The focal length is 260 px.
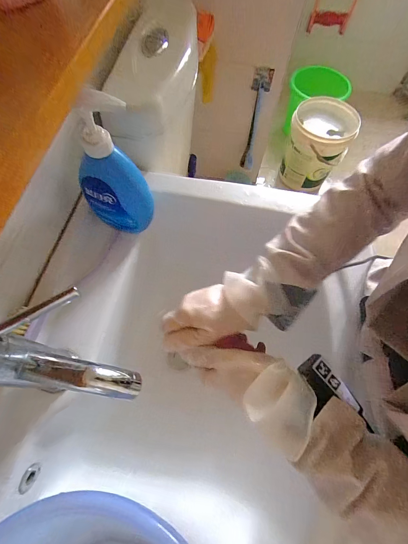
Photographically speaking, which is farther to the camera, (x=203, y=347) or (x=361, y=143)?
(x=361, y=143)

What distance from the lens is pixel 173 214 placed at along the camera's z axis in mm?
484

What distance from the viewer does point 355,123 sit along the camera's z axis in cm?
145.9

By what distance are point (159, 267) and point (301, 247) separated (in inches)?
12.37

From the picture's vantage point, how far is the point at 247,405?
0.26 metres

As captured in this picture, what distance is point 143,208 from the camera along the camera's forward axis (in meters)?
0.42

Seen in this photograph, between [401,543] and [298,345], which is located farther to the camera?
[298,345]

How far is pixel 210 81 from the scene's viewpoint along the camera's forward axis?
1.06 m

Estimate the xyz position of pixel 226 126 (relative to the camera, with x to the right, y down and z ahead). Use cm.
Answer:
(11.8, -74.9, 136.0)

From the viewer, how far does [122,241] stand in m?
0.50

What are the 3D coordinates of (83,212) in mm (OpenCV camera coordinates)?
(-203, -100, 444)

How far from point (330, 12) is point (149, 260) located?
219.3 centimetres

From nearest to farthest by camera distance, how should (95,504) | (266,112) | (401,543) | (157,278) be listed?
(401,543), (95,504), (157,278), (266,112)

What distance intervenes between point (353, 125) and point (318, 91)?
536 mm

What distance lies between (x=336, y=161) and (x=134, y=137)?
4.171ft

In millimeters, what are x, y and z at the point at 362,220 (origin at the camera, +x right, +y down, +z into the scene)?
(169, -55, 281)

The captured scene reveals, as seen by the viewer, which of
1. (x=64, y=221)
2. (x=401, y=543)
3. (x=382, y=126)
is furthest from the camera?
(x=382, y=126)

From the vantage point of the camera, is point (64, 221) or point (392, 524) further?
point (64, 221)

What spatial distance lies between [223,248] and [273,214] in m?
0.12

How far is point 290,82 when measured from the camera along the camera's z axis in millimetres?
1568

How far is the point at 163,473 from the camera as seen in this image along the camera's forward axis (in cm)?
44.8

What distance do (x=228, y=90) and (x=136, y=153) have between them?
0.91 meters

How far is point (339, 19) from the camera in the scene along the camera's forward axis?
174.1 centimetres
